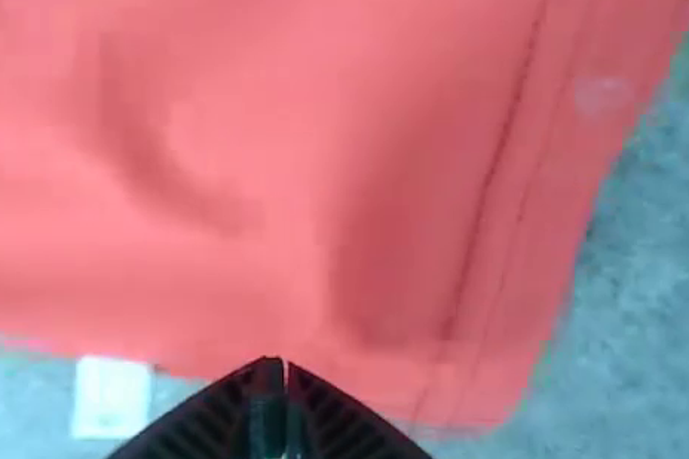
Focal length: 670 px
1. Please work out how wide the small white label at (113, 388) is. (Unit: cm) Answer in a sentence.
My estimate is 2.0 centimetres.
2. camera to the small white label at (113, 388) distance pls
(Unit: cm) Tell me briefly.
16.6 centimetres from the camera.
